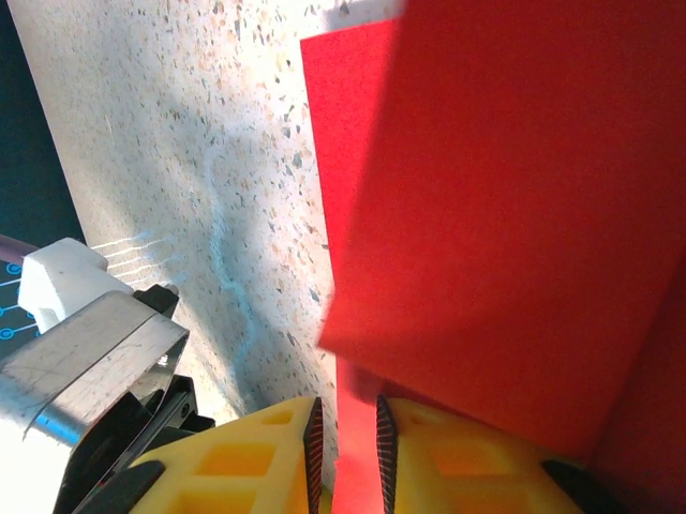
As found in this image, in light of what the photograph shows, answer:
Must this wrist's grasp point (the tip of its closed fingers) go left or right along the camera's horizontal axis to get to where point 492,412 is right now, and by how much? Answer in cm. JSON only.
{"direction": "right", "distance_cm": 2.3}

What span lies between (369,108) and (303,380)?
92 millimetres

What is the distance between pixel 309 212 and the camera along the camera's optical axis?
10.1cm

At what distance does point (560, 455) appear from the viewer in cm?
6.3

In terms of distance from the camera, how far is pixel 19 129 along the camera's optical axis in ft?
1.685

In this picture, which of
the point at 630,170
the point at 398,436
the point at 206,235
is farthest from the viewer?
the point at 206,235

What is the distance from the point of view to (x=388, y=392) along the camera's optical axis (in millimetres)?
88

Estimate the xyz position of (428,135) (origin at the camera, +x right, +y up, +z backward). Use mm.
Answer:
(12, 18, -61)

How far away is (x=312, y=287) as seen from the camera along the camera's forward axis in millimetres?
111

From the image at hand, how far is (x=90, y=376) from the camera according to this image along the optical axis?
8.6 centimetres

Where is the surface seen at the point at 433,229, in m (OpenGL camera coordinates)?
(0.014, 0.005, -0.065)

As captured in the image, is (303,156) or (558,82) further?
(303,156)

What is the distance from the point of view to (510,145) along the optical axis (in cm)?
5.3

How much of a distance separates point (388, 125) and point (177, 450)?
0.061 meters

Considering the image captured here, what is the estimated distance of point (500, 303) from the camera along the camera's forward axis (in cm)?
6.1

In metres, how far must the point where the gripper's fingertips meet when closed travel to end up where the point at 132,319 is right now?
0.058

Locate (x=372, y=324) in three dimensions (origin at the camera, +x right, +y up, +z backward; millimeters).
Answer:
(6, -13, -83)

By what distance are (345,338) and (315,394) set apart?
0.152 feet

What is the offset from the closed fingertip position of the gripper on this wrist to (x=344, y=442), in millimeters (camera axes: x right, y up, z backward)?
(-1, -12, -14)

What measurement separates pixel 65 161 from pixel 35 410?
0.486 meters

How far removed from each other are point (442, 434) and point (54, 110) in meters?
0.497

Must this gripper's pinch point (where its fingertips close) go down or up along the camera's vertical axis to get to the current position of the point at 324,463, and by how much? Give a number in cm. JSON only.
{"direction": "down", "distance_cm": 3.4}

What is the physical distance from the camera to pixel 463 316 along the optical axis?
0.066 meters

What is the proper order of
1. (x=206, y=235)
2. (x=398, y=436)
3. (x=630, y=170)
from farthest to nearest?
1. (x=206, y=235)
2. (x=398, y=436)
3. (x=630, y=170)

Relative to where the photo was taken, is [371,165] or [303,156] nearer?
[371,165]

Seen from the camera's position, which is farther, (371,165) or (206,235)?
(206,235)

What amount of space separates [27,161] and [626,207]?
66.3 cm
